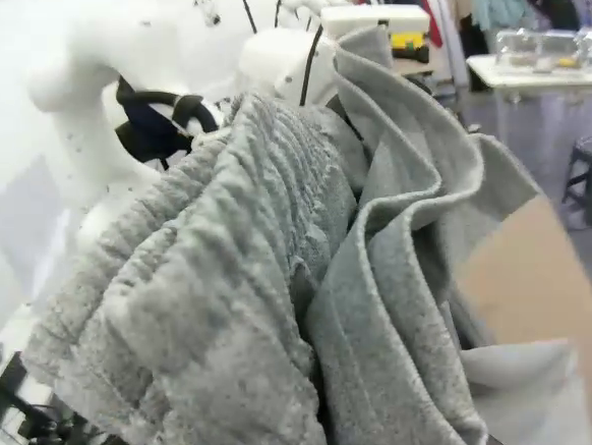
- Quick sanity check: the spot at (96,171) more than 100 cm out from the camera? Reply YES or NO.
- NO
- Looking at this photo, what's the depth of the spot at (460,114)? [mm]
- 3281 mm
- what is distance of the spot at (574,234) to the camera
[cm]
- 157.5 cm
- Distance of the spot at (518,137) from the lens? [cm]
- 254.6 cm
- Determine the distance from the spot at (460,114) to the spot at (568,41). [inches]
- 82.4 in
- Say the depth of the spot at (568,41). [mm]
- 1229 mm
